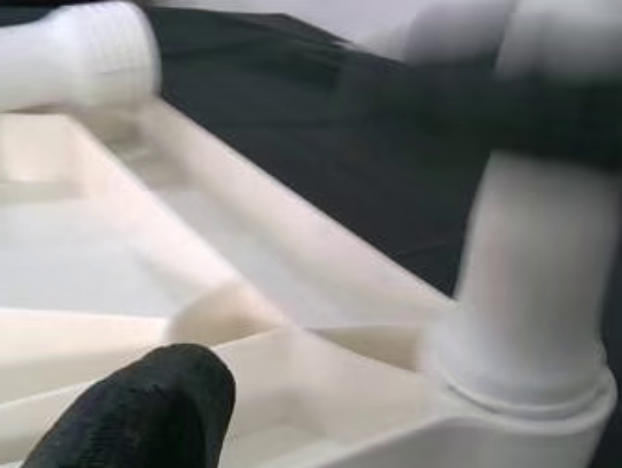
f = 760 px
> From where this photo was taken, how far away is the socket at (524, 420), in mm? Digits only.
177
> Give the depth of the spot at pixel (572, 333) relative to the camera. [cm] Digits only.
17.4
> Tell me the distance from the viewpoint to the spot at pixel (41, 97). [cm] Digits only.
36.3
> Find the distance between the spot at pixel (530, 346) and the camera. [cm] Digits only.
17.6
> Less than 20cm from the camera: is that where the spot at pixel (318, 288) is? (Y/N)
N
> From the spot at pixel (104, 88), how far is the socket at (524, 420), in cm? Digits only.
26.5
